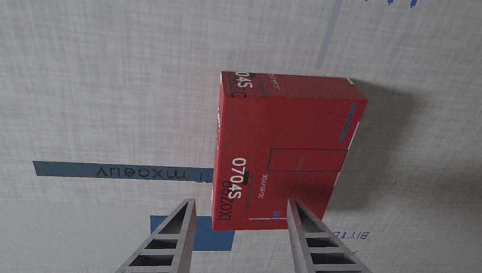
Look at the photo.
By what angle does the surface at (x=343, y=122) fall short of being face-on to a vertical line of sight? 0 degrees
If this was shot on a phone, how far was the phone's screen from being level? 36 degrees
